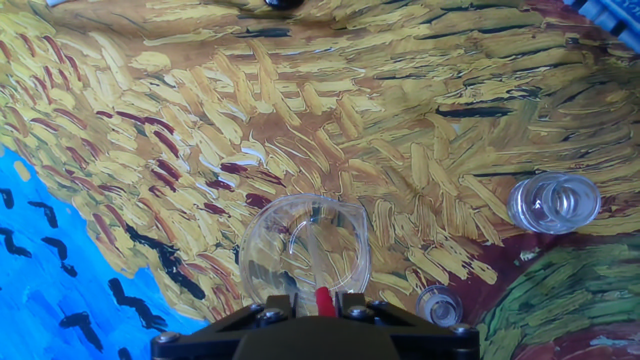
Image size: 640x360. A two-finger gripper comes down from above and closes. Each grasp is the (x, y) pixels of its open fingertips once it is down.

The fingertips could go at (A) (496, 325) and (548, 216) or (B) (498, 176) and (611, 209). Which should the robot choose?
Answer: B

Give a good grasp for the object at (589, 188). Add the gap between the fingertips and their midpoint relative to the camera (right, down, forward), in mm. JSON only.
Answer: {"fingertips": [[542, 158], [556, 248]], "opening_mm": 68, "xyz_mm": [169, 20, 339]}

